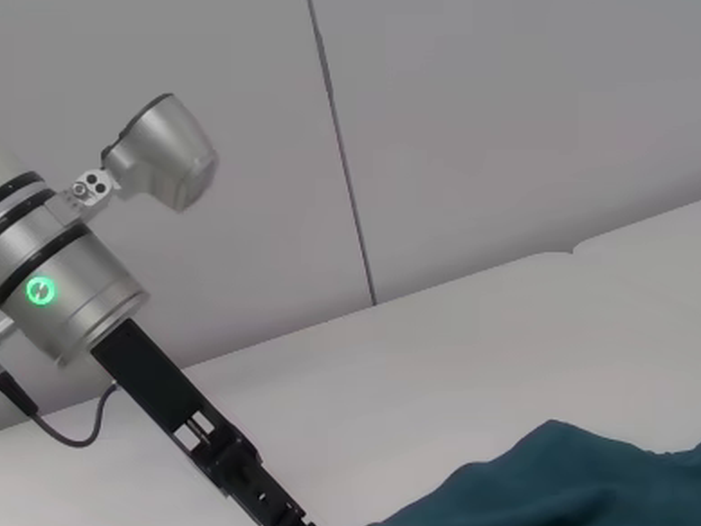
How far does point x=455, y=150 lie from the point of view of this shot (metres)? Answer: ~0.921 m
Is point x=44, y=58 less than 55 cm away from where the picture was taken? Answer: Nope
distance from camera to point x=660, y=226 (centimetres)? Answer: ~96.4 cm
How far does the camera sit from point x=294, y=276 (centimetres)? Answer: ~90.7 cm
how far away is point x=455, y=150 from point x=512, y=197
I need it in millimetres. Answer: ~74 mm
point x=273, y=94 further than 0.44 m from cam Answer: Yep
